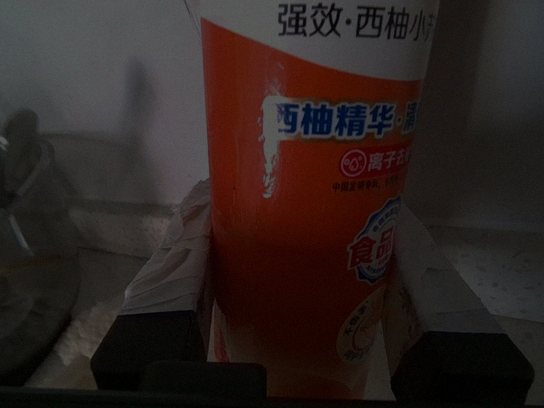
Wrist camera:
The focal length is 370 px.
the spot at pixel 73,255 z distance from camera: 25.4 cm
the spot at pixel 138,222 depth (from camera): 23.5 cm
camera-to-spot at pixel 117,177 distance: 22.9 cm
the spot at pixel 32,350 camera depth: 21.0 cm
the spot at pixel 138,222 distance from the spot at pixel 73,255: 6.2 cm
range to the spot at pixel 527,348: 15.6 cm
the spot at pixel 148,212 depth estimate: 23.1 cm
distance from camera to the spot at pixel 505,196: 14.3 cm
